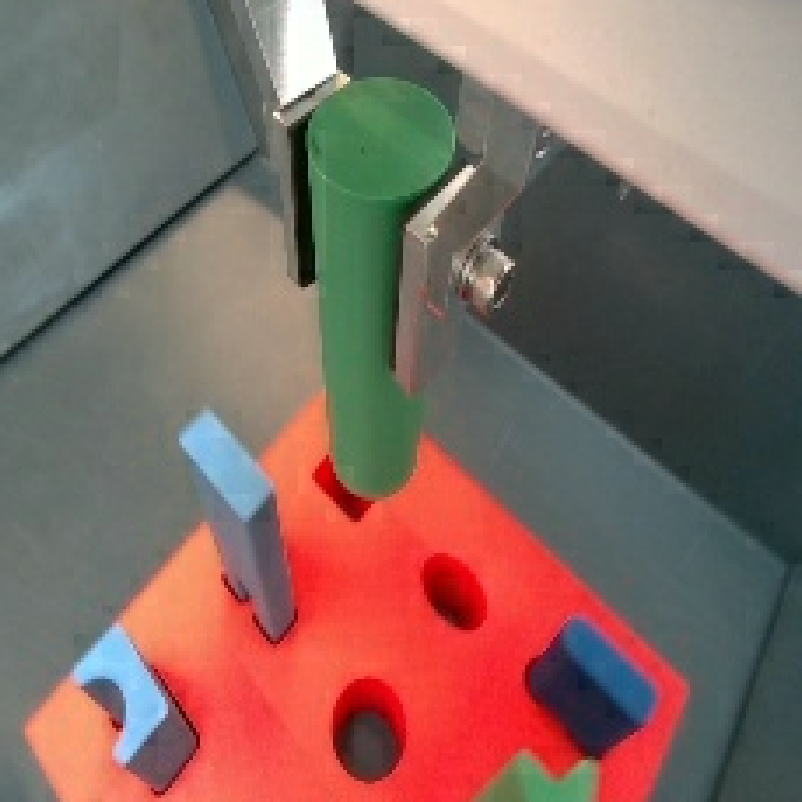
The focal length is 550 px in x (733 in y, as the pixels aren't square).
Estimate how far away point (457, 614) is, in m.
0.323
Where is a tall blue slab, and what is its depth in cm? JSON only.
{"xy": [239, 520], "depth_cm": 19.9}
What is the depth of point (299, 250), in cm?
15.5
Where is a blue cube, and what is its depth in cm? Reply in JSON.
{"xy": [600, 681], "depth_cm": 21.9}
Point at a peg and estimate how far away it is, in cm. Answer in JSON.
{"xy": [362, 351], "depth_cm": 14.8}
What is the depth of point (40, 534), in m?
0.357
